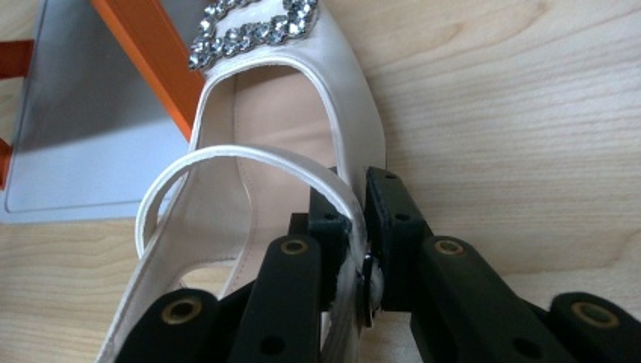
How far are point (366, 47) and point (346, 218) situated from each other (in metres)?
0.119

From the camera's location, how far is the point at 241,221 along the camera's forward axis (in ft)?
0.566

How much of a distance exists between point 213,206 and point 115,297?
0.393 ft

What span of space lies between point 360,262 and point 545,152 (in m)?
0.096

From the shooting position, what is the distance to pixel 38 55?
0.314 m

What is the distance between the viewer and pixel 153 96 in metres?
0.223

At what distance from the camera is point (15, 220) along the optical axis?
0.274m

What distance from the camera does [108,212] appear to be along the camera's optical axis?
0.223 m

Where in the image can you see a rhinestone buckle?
(250,26)

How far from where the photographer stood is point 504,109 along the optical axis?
0.139m

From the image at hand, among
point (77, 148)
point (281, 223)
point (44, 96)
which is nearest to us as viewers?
point (281, 223)

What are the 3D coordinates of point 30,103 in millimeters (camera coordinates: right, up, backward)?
(-267, 72, -302)

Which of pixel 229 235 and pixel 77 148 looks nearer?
pixel 229 235

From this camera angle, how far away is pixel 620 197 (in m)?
0.117

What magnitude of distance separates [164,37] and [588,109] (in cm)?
18.9

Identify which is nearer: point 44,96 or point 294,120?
point 294,120

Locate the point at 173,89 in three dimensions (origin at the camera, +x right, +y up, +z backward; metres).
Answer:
(-0.074, 0.046, -0.164)

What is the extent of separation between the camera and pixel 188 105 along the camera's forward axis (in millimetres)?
173
